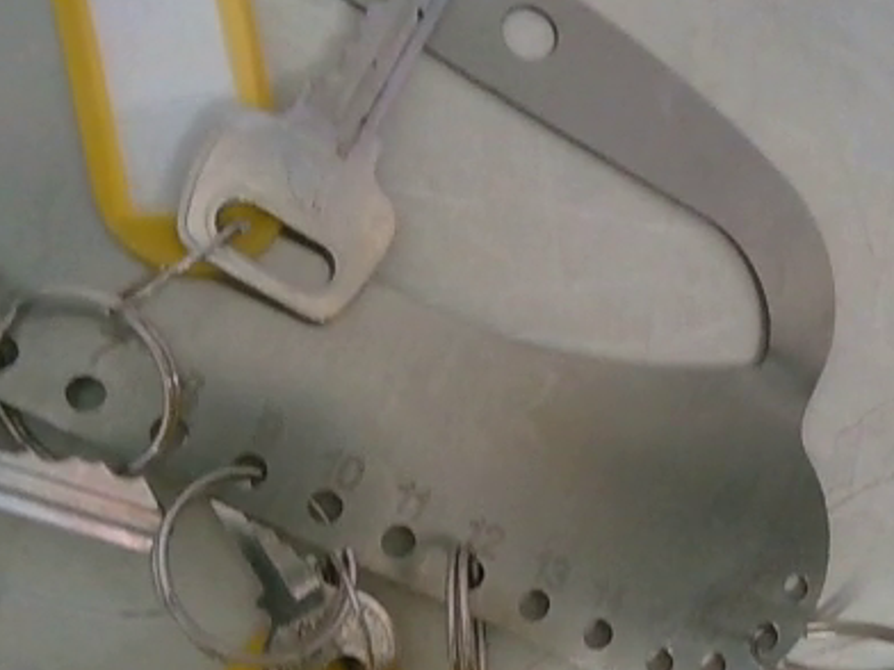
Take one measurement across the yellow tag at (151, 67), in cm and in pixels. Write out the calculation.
Real span ≈ 2.2 cm
Edge pixels: (72, 84), (257, 45)
Span in pixels = √((257 − 72)² + (84 − 45)²) = 189 px
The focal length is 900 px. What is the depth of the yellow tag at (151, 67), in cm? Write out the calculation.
Distance = focal length × real span / span in pixels = 900 × 2.2 / 189 = 10.5 cm
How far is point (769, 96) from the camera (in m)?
0.139
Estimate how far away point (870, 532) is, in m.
0.140
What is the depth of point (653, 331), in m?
0.130
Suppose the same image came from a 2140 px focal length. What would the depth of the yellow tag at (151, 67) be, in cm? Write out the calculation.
Distance = focal length × real span / span in pixels = 2140 × 2.2 / 189 = 24.9 cm
